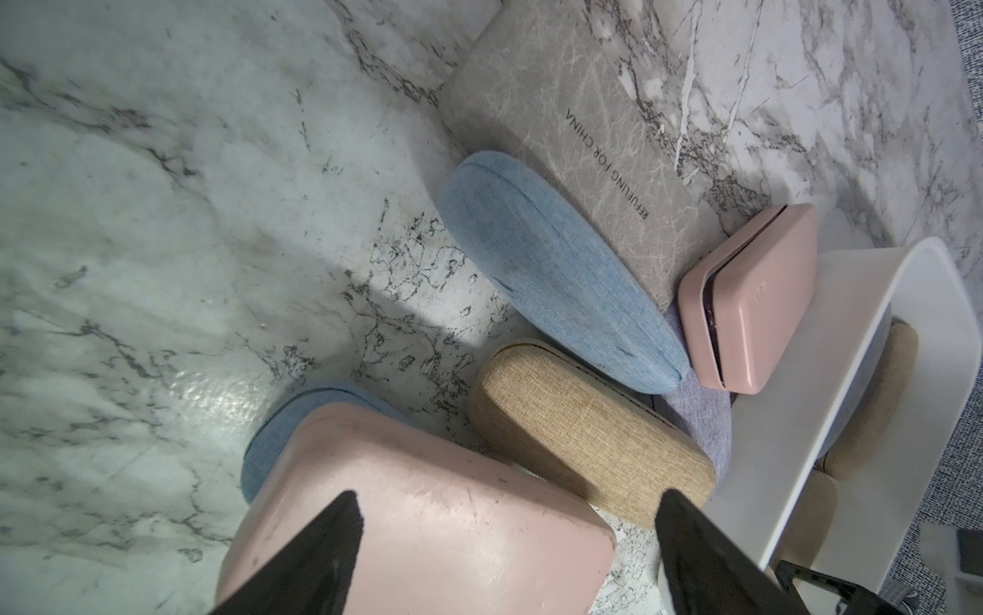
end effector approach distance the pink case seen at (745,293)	9.6 cm.
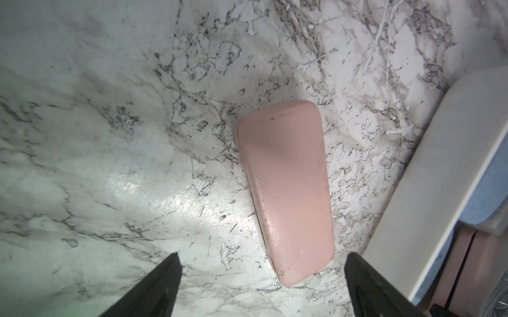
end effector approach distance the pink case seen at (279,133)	6.2 cm.
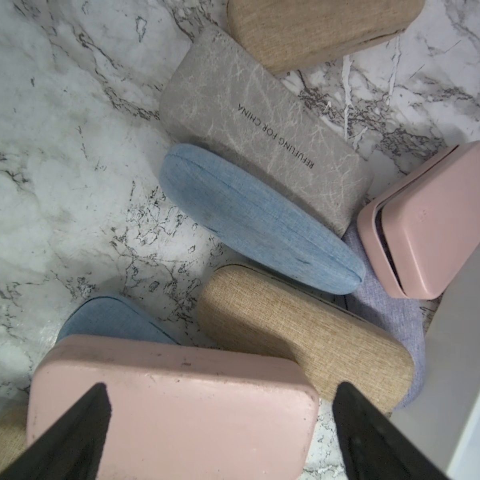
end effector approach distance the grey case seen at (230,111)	13.5 cm.
